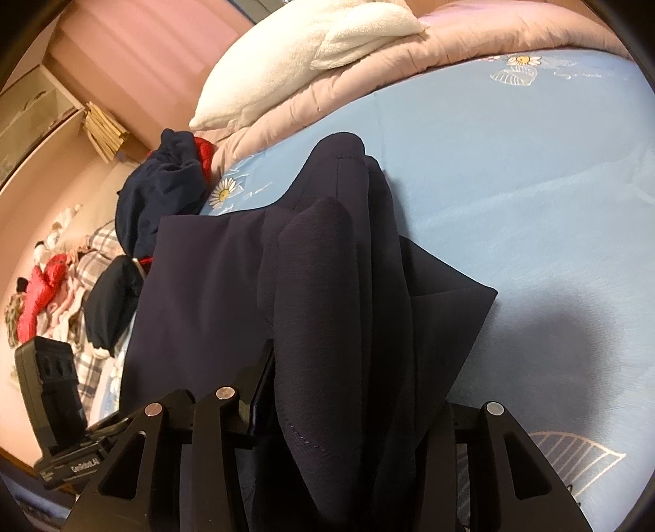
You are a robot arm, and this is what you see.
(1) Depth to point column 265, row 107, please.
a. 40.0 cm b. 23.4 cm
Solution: a
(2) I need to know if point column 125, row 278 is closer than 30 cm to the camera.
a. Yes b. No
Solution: b
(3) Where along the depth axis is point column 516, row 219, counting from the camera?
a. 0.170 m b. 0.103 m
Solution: b
